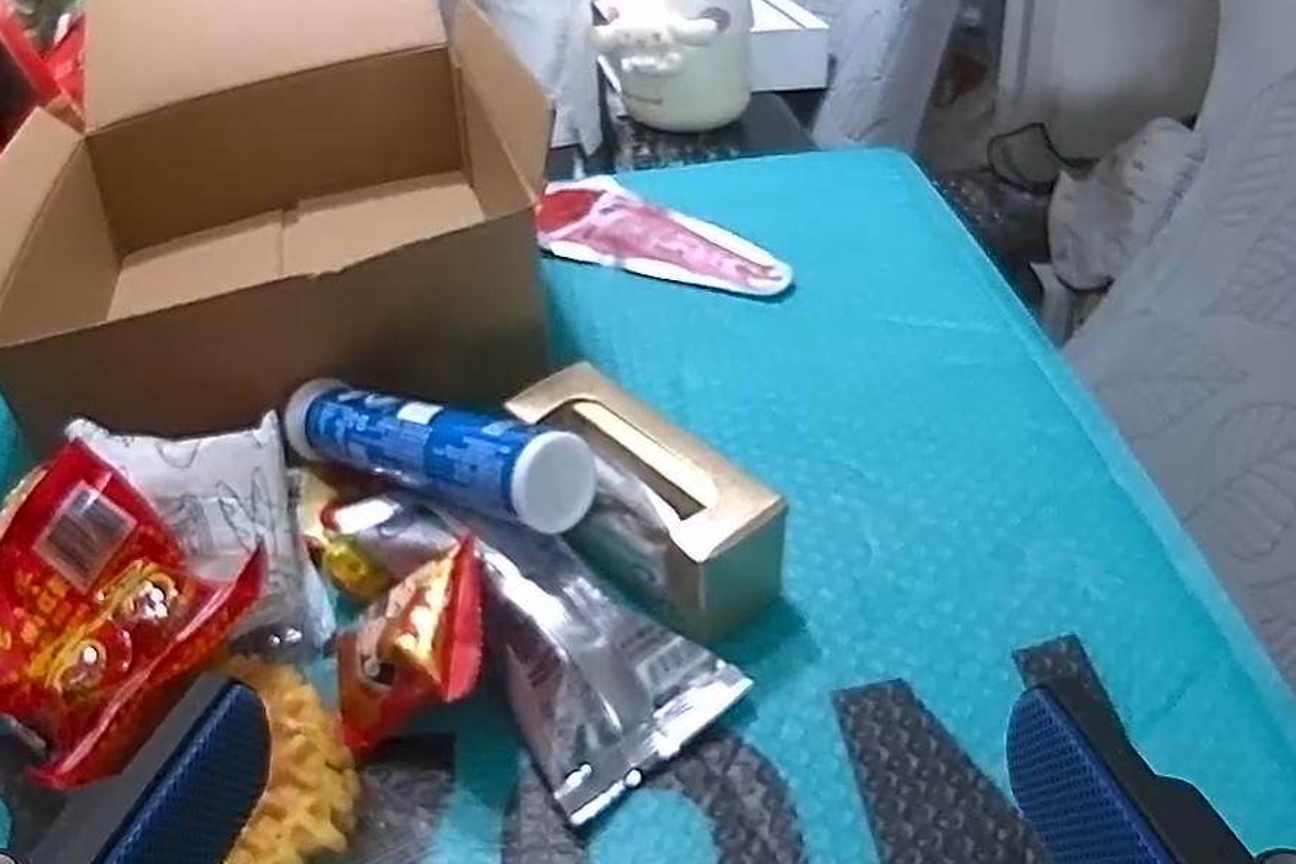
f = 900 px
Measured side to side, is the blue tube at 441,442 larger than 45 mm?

No.

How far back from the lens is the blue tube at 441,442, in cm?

In camera coordinates, the blue tube at 441,442 has a depth of 25.7 cm.

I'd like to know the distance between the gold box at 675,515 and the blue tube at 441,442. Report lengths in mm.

The vector from the gold box at 675,515 to the blue tube at 441,442 has a length of 72 mm.

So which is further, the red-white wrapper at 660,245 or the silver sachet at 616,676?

Between the silver sachet at 616,676 and the red-white wrapper at 660,245, the one that lies farther from the camera is the red-white wrapper.

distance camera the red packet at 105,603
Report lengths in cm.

The distance between the lens and the red packet at 105,603 is 22.2 cm.

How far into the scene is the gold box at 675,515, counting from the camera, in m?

Looking through the camera, the gold box at 675,515 is about 0.263 m away.

